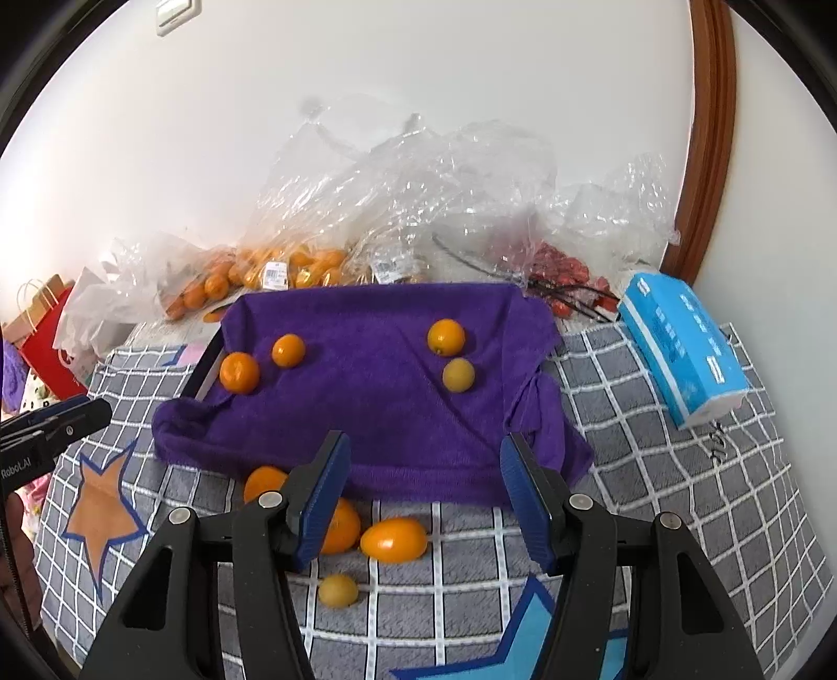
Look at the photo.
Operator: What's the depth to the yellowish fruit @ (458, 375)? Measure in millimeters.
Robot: around 261 mm
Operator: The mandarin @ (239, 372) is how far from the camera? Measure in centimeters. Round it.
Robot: around 27 cm
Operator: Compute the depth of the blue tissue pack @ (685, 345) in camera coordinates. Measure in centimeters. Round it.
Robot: around 21 cm
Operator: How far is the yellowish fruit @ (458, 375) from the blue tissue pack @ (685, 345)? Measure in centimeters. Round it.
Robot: around 21 cm
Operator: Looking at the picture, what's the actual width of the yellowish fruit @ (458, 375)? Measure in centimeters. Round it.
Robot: around 3 cm
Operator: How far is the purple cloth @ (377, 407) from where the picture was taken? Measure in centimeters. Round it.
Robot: around 27 cm
